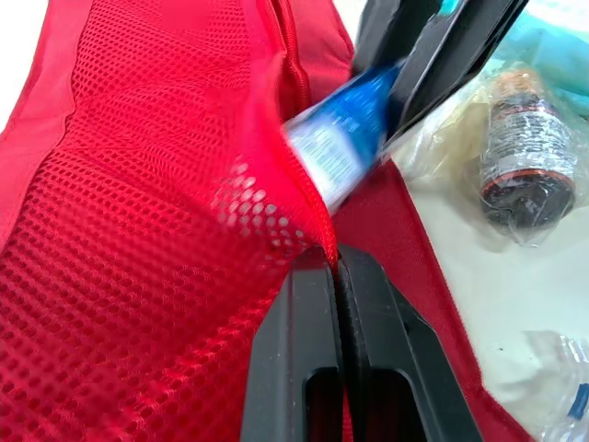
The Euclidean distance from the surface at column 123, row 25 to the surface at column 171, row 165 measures 11.5 centimetres.
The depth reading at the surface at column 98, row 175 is 13.8 centimetres.
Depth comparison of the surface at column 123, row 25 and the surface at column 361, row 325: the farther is the surface at column 123, row 25.
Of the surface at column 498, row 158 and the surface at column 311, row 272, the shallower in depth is the surface at column 311, row 272.
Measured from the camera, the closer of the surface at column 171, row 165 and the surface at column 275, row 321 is the surface at column 275, row 321.
